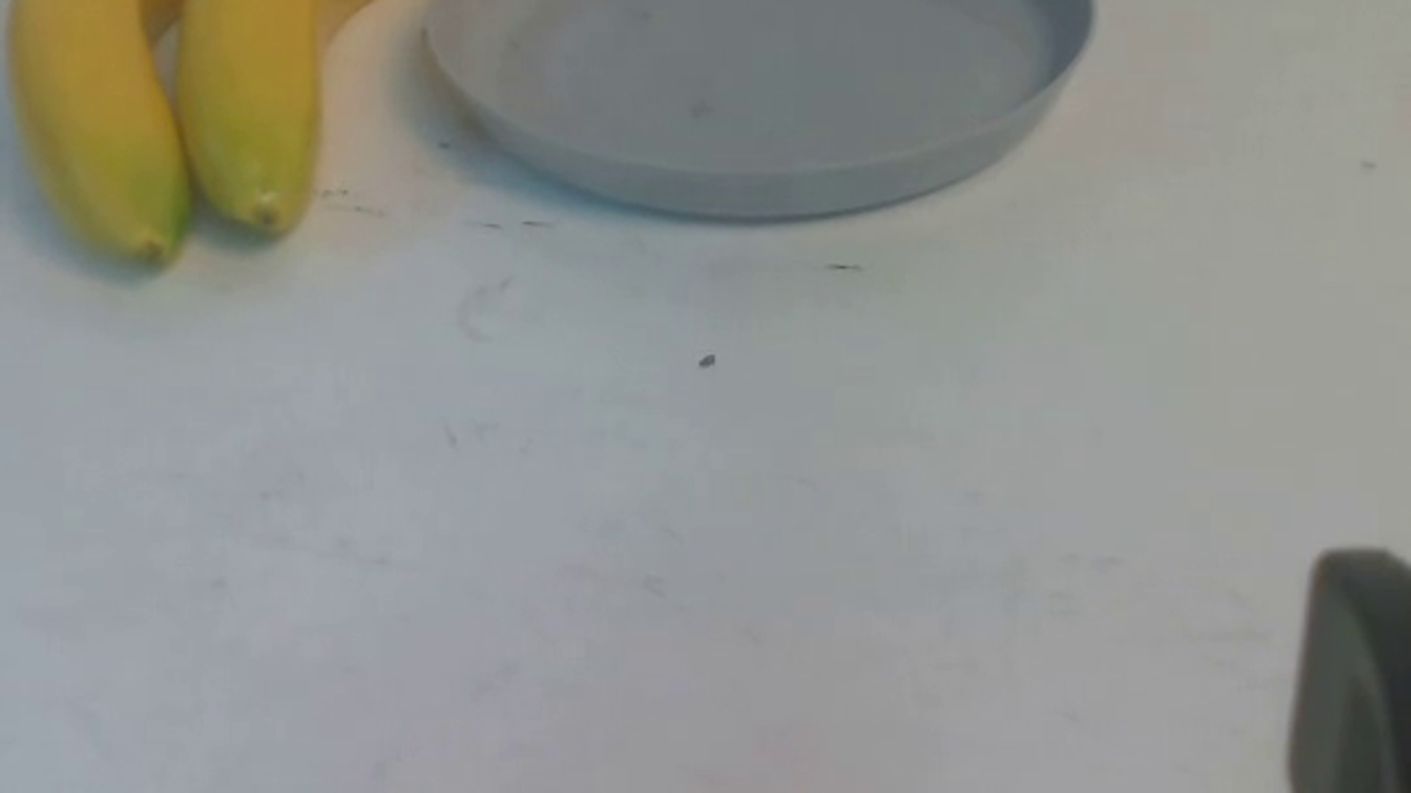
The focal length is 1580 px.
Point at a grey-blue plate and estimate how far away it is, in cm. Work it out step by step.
Pixel: (734, 37)
Edge pixels: (429, 40), (1086, 40)
Size in pixels = 1086 - 429 = 657 px
True size: about 18.4 cm
Distance = focal length * true size / size in pixels = 1580 * 18.4 / 657 = 44.2 cm
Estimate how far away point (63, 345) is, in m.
0.36
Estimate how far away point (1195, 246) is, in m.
0.40
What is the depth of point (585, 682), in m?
0.29
